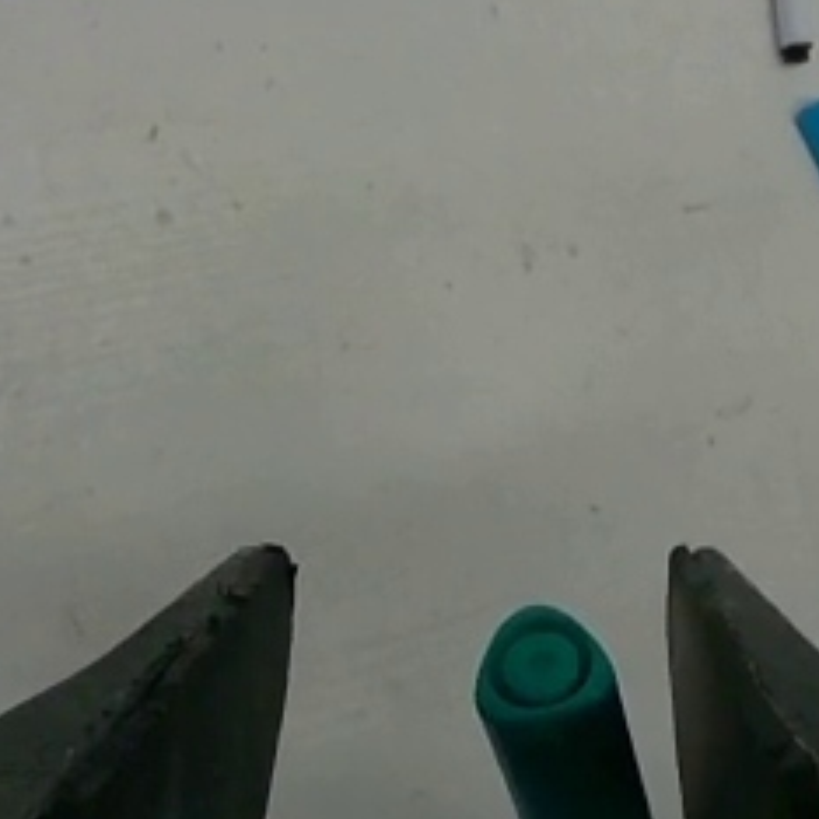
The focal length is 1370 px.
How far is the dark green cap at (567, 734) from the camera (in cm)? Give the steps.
True size ≈ 1.2 cm
Edges: (498, 758), (620, 717)
Size in pixels = sqrt((620 - 498)^2 + (758 - 717)^2) = 129 px
Depth = focal length * true size / size in pixels = 1370 * 1.2 / 129 = 12.7 cm
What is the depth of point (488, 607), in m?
0.34
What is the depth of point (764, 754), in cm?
9.5
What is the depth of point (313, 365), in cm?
31.5
